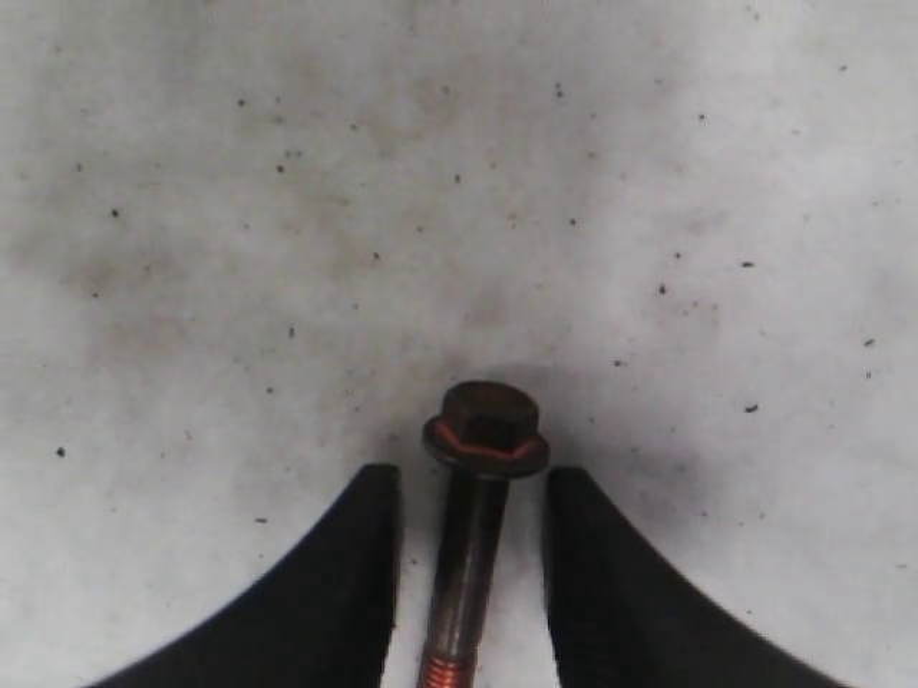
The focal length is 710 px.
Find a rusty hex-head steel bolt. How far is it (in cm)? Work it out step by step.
Location: (472, 561)
Opposite edges: (481, 637), (487, 382)
Size in pixels = √((487 - 481)² + (637 - 382)²) = 255 px
Real size ≈ 4.5 cm
Distance from the camera = focal length · real size / size in pixels = 710 · 4.5 / 255 = 12.5 cm
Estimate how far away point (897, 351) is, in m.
0.118
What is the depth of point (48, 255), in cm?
12.7
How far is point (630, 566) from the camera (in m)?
0.083
